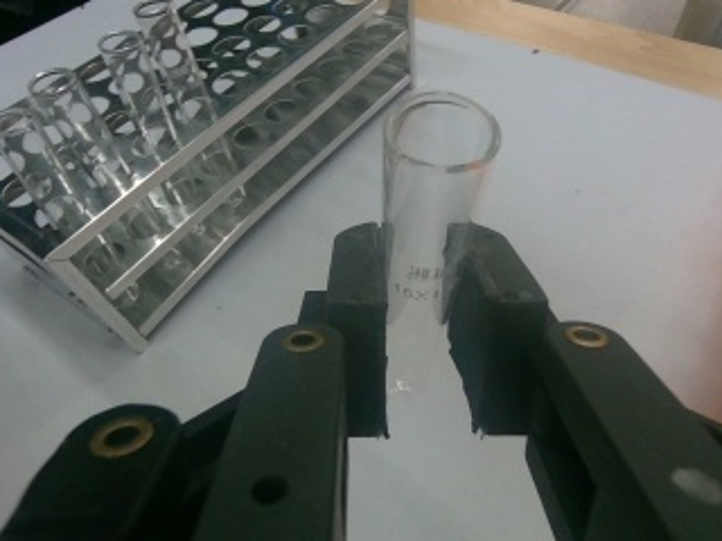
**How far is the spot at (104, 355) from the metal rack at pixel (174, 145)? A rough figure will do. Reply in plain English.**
Around 11 cm, point to point.

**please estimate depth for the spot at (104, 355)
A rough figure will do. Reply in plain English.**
Roughly 23 cm from the viewpoint.

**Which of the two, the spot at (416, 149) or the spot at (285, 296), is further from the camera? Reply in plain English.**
Farther: the spot at (285, 296)

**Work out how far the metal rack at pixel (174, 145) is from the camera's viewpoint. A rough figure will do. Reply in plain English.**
Maybe 20 cm.

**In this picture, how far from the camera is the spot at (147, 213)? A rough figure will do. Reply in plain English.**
Approximately 21 cm.

